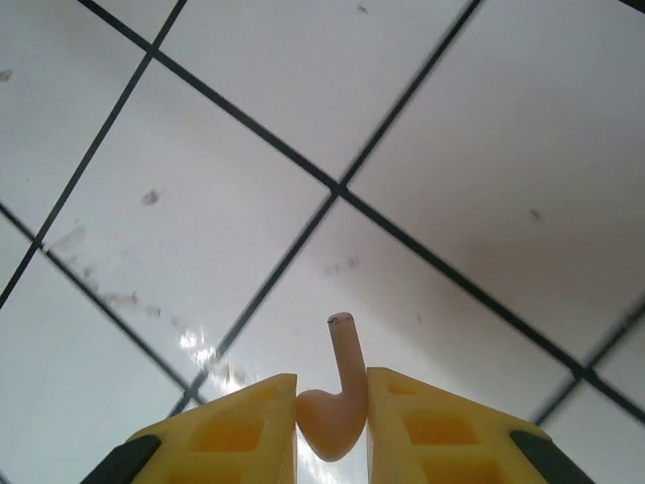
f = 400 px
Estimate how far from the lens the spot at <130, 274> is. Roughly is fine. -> Approximately 17 cm
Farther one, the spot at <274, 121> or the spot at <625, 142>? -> The spot at <274, 121>
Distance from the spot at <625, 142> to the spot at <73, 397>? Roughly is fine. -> Approximately 23 cm
